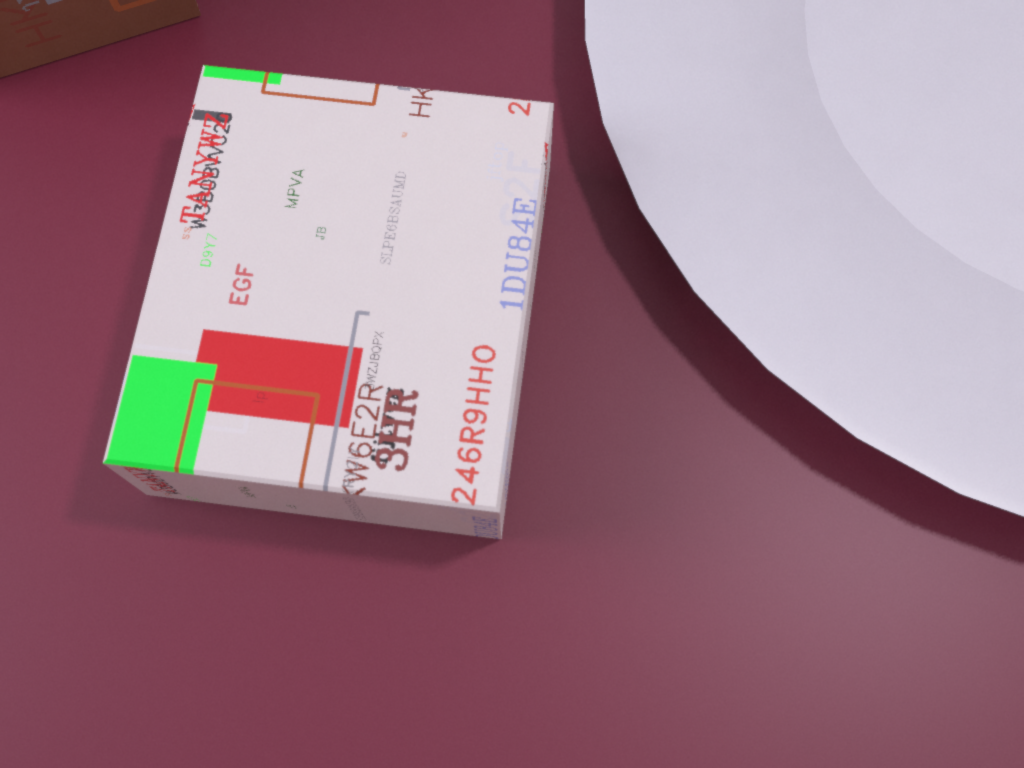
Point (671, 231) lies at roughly 23.9cm from the camera.
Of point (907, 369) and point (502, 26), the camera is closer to point (907, 369).
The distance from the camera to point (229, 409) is 21.3cm.
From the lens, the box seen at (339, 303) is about 22.0cm away.
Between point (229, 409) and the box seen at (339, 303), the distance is 3.0cm.
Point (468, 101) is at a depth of 23.4cm.
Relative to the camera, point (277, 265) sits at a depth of 22.2cm.
